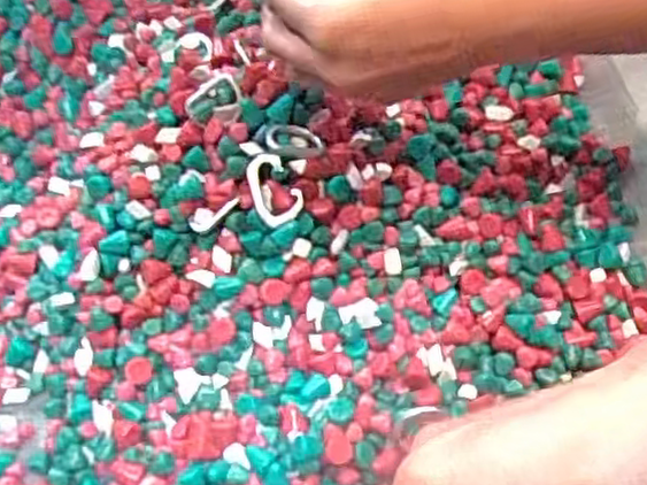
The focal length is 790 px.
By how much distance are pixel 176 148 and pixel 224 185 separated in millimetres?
34

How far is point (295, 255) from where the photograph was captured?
442 mm

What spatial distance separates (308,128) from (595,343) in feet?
0.66

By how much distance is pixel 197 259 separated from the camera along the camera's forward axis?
1.477 ft

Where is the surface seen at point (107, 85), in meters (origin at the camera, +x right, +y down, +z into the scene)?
(-0.136, -0.099, 0.510)

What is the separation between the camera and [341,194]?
0.45 meters

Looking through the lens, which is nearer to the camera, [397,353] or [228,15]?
[397,353]

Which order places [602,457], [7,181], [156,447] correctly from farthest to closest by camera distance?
[7,181]
[156,447]
[602,457]

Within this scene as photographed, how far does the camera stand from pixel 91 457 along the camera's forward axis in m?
0.42

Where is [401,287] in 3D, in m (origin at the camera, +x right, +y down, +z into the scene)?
(0.044, 0.025, 0.439)

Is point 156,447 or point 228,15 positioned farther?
point 228,15

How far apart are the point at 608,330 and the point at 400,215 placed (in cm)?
13.4

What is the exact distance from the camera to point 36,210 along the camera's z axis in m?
0.47

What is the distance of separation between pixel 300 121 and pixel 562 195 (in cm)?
16.9

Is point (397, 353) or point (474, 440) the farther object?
point (397, 353)

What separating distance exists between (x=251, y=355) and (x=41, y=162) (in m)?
0.18

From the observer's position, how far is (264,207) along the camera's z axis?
1.456 ft

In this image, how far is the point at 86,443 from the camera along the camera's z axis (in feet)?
1.38

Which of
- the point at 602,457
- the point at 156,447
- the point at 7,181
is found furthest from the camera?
the point at 7,181

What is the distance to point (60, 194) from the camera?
48.7 centimetres

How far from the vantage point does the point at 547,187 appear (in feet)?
1.59

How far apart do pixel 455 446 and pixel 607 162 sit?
30.4cm

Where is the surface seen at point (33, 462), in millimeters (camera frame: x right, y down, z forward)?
(-151, 115, 421)
